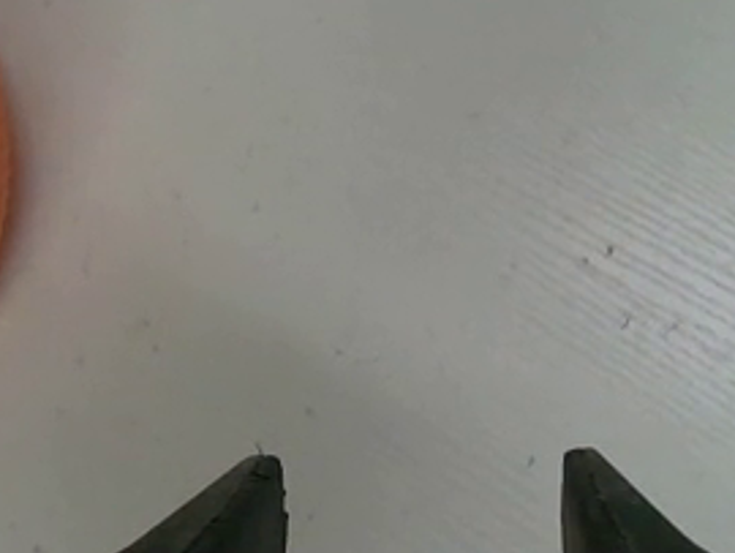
How far from the camera would you say the surface at <322, 434> is? Don't use digits.
Answer: eleven inches
Please report the distance between the lens and the surface at <709, 268>. Don't use digits.
Answer: eleven inches
please estimate depth for the surface at <91, 257>
Don't use digits.
Answer: twelve inches
